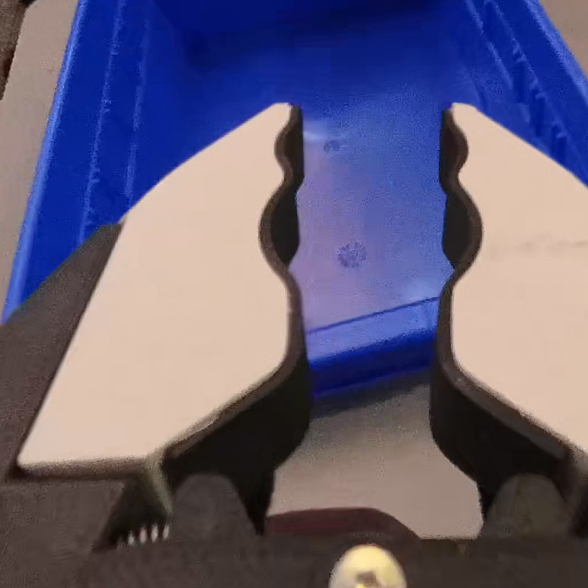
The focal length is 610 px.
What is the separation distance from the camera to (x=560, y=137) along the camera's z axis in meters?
0.215

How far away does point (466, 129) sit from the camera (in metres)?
0.108

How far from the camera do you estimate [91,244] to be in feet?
0.307

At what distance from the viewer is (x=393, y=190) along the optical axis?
324 mm

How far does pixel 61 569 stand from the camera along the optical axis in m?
0.063

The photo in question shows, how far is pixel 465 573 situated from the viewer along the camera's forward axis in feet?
0.179

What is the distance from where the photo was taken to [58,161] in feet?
0.878
